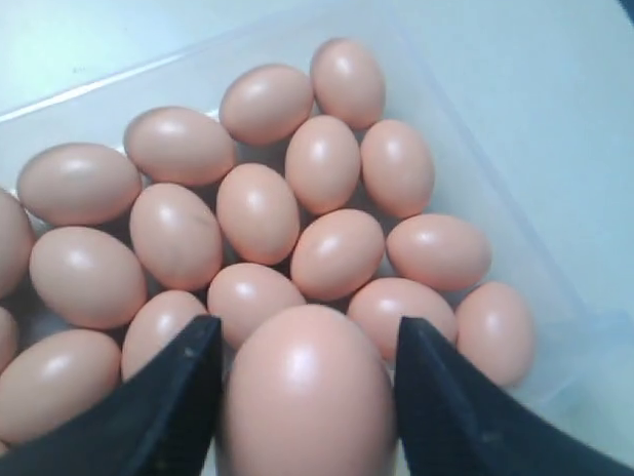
What's the depth of pixel column 74, row 42 in this frame, in metres? Answer in JSON.
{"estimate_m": 0.308}
Depth estimate for pixel column 27, row 63, please. [metres] Answer in JSON.
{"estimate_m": 0.299}
distance camera pixel column 571, row 390
[metres] Answer in JSON.
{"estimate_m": 0.326}
Camera distance of pixel column 516, row 206, in metres? Answer in JSON.
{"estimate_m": 0.271}
